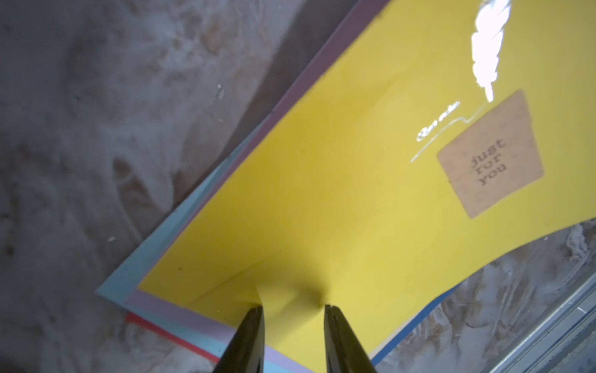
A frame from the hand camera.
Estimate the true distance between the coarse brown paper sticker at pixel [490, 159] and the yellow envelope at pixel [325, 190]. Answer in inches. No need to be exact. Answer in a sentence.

Measured point to point, the coarse brown paper sticker at pixel [490, 159] and the yellow envelope at pixel [325, 190] are 3 in apart.

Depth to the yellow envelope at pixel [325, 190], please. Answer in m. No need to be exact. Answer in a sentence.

The distance from the camera to the yellow envelope at pixel [325, 190] is 0.08 m.

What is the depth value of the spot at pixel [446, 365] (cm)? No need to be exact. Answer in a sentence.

From the lens, the spot at pixel [446, 365] is about 15 cm away.

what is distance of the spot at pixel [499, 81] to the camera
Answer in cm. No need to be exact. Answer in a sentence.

The spot at pixel [499, 81] is at a depth of 8 cm.

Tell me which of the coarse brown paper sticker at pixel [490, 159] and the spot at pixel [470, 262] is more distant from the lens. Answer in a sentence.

In terms of distance to the camera, between the coarse brown paper sticker at pixel [490, 159] and the spot at pixel [470, 262] the larger belongs to the spot at pixel [470, 262].

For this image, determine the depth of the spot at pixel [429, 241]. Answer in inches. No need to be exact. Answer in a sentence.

Relative to the camera, the spot at pixel [429, 241] sits at a depth of 4 in.

